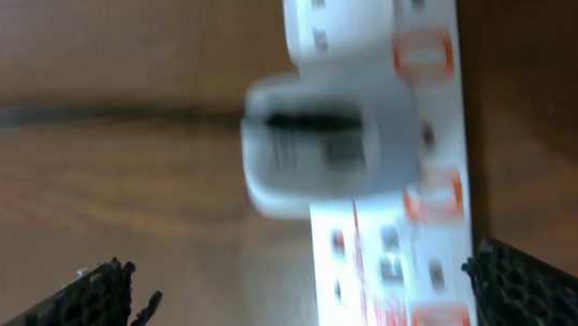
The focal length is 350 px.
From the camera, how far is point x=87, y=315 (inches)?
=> 3.1
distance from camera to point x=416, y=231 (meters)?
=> 0.138
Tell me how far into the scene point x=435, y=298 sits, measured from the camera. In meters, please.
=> 0.138
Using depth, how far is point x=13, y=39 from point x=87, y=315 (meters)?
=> 0.357
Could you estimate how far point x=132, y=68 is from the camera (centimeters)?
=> 24.6
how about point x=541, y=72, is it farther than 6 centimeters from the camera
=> yes
